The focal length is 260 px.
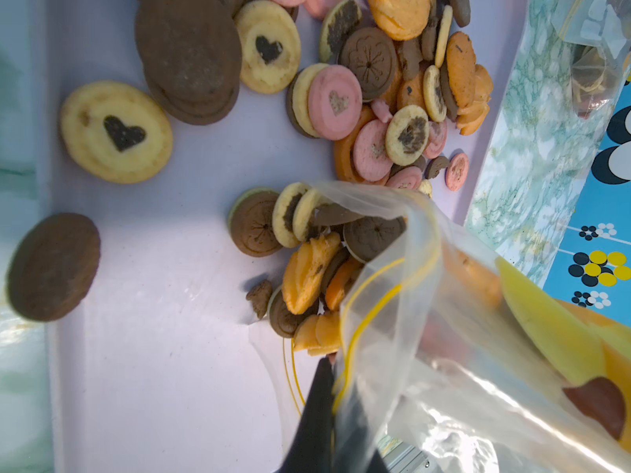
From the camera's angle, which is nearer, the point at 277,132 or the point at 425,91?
the point at 277,132

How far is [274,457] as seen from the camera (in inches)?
8.54

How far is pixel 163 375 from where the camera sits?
5.44 inches

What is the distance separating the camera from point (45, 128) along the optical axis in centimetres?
8.7

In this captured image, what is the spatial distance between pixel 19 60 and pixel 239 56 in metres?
0.06

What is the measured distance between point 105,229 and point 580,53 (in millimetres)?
505

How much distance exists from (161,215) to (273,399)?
0.471ft

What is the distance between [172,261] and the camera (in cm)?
12.2

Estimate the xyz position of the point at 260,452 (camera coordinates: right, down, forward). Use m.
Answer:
(-0.040, 0.149, 0.205)

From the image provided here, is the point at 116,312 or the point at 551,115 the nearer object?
the point at 116,312

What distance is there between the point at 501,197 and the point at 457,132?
0.508ft

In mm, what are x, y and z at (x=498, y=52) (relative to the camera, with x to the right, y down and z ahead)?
(155, -146, 210)

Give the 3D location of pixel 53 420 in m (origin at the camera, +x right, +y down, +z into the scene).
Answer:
(-0.106, 0.070, 0.116)

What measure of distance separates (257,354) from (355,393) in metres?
0.11

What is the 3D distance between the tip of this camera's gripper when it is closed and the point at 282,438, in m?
0.16

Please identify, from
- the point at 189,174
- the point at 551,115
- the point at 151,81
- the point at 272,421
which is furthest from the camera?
the point at 551,115

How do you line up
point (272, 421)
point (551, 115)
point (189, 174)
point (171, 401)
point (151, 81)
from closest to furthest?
1. point (151, 81)
2. point (189, 174)
3. point (171, 401)
4. point (272, 421)
5. point (551, 115)

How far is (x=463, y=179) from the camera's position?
0.772 feet

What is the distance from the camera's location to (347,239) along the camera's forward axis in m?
0.12

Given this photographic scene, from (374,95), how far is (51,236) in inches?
5.63

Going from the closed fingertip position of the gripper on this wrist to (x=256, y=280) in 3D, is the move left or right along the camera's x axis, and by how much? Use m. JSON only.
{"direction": "left", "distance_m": 0.037}

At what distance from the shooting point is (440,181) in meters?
0.22

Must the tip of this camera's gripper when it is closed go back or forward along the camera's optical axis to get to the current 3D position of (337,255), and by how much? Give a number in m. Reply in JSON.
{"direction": "forward", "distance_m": 0.031}

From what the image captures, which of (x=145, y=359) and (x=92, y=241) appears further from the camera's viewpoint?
(x=145, y=359)

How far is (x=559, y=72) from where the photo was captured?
300 mm

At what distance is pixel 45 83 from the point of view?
8.4 cm

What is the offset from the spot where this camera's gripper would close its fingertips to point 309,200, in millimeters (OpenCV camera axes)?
(-7, -62, 25)
